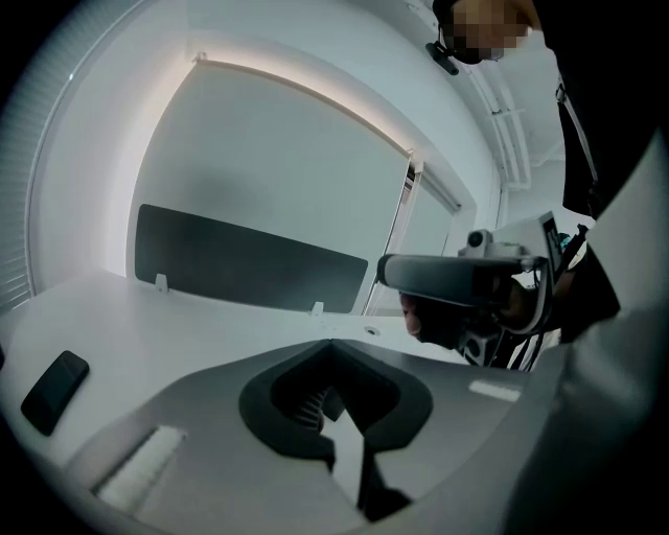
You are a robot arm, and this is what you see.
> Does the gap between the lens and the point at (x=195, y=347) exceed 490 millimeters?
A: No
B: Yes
A
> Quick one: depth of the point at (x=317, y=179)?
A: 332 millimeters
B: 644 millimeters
B
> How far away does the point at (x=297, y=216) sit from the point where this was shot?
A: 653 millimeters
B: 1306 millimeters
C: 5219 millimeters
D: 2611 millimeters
A
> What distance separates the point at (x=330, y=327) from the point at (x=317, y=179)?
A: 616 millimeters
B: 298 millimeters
A
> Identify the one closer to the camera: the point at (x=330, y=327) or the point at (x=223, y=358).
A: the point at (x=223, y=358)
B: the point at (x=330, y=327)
A
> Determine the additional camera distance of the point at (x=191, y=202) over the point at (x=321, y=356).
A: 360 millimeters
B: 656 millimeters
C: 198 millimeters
A
